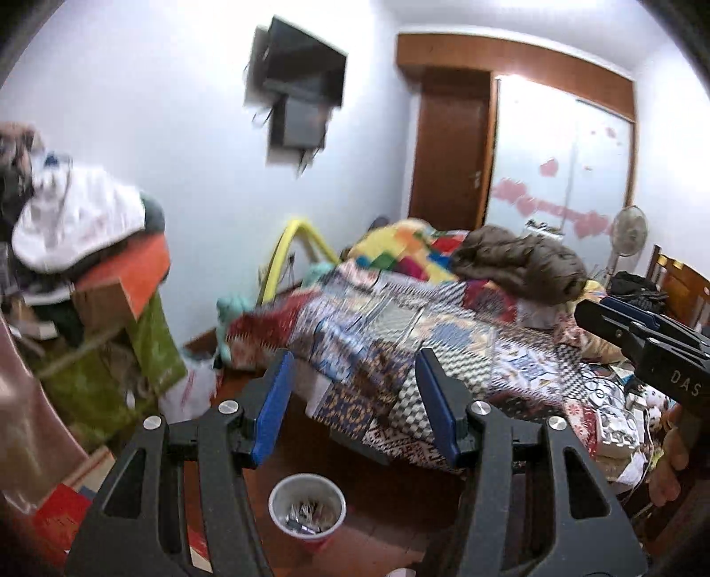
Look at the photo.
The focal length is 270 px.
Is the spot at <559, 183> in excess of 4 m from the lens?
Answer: nope
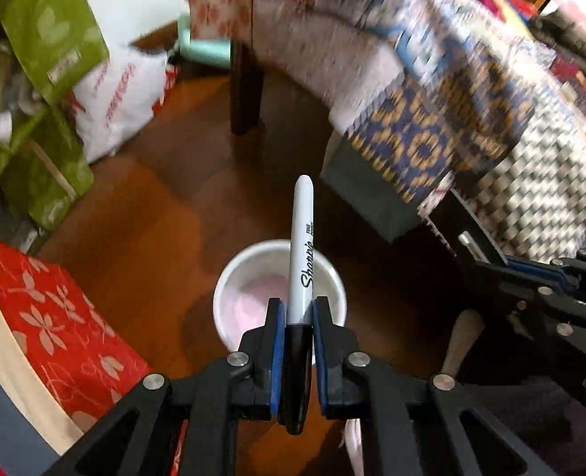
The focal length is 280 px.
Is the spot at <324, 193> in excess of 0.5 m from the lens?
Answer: yep
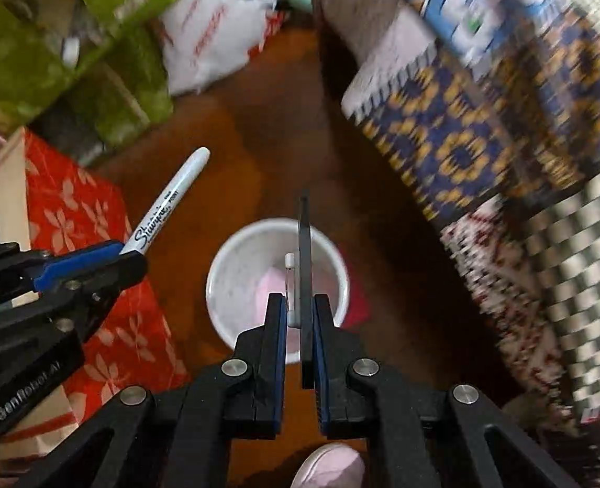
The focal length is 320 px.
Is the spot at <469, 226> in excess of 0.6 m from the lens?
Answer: nope
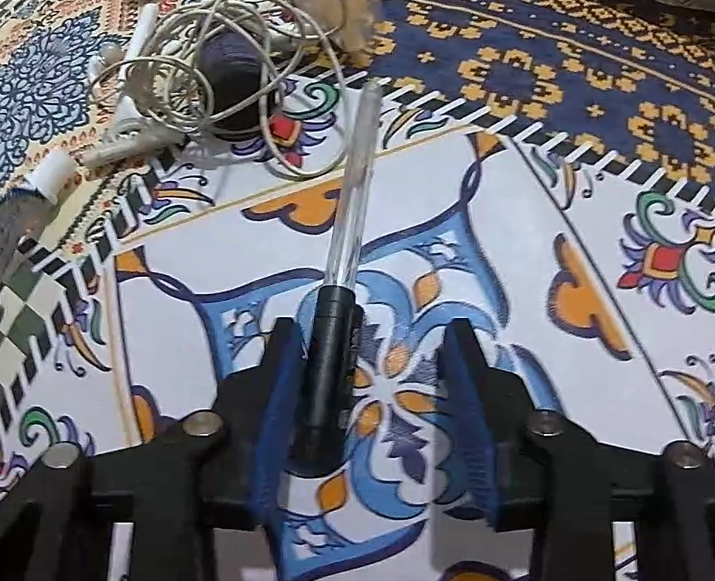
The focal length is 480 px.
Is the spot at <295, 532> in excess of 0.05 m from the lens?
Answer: yep
